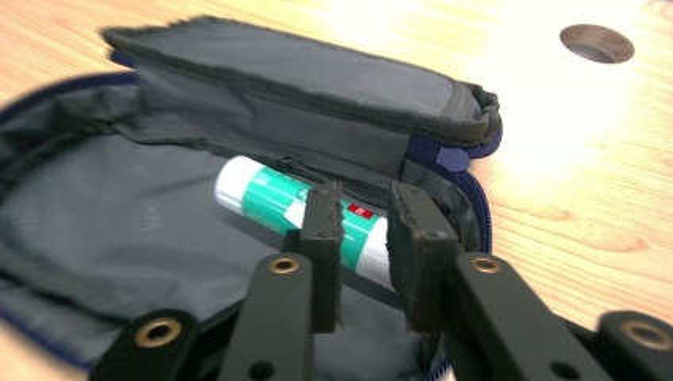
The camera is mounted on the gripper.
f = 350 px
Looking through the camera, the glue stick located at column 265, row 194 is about 14.8cm away.
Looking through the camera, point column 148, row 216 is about 16.5cm away.
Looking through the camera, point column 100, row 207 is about 16.5cm away.
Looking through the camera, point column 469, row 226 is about 13.8cm away.
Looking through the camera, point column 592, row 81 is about 22.7cm away.
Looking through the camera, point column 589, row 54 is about 25.3cm away.
